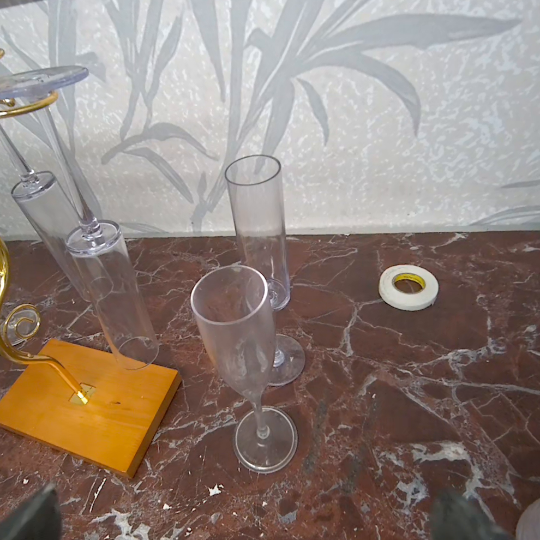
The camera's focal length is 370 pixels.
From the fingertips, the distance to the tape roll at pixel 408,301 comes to 17.5 inches.
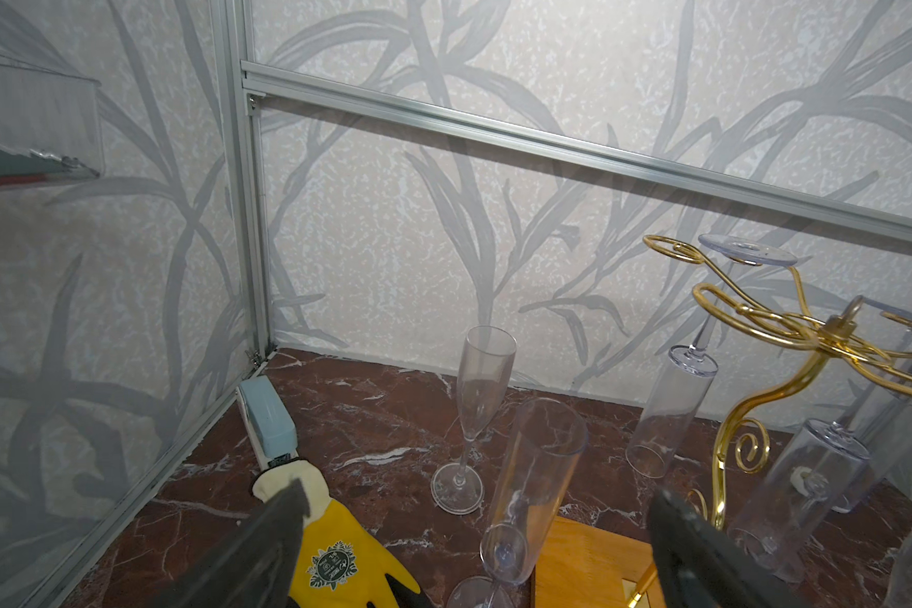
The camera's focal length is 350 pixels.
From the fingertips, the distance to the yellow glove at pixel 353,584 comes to 11.9 inches.
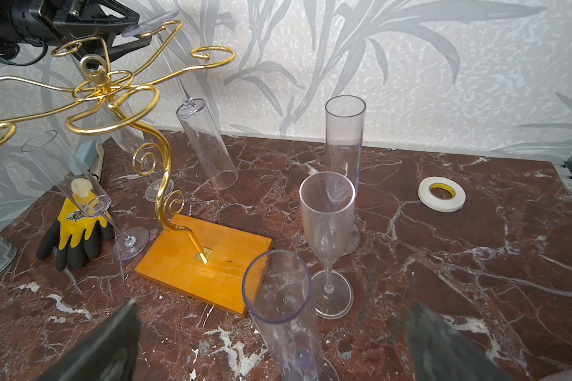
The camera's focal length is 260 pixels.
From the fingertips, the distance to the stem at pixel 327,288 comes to 12.9 inches.
